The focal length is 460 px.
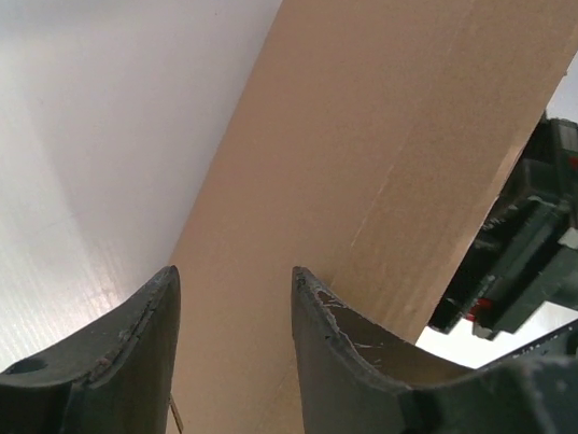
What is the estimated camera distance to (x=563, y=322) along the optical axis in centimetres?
46.5

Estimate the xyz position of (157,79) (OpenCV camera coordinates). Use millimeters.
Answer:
(-70, -73, 240)

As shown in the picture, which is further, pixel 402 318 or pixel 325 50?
pixel 325 50

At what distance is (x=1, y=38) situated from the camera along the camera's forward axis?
204 mm

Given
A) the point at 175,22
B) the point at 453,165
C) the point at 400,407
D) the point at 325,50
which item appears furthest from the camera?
the point at 175,22

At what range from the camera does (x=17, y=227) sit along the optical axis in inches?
9.14

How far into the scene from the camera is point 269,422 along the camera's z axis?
0.16 m

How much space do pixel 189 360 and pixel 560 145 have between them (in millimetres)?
185

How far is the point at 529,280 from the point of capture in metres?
0.21

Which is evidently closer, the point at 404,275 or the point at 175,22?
the point at 404,275

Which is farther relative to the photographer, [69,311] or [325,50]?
[69,311]

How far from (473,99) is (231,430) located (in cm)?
13.8

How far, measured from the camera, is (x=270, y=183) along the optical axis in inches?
7.96

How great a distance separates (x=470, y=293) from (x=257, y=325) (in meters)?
0.11

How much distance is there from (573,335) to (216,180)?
406 mm

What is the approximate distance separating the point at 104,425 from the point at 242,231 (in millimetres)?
149

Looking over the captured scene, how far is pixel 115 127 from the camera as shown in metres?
0.24

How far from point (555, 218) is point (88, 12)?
226 mm

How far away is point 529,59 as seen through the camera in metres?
0.14

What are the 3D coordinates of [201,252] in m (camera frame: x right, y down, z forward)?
(-0.046, 0.018, 0.239)

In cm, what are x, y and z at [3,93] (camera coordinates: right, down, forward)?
(-13.9, -6.1, 21.1)

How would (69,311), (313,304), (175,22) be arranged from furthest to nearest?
(69,311) > (175,22) > (313,304)

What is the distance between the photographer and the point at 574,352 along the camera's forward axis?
477 millimetres
